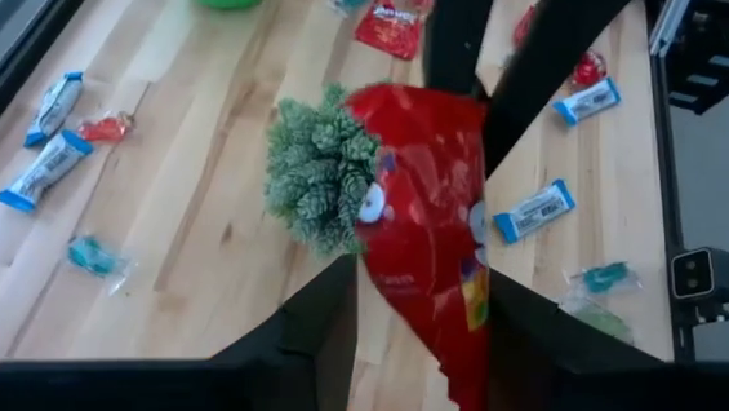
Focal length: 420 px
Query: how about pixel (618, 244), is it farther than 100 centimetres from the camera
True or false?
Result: False
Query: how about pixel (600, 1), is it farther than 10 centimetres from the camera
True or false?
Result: False
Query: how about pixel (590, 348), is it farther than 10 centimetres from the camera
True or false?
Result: False
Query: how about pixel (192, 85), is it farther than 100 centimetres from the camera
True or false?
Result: False
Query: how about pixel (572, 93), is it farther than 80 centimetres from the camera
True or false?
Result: False
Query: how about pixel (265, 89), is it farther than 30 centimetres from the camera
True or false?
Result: True
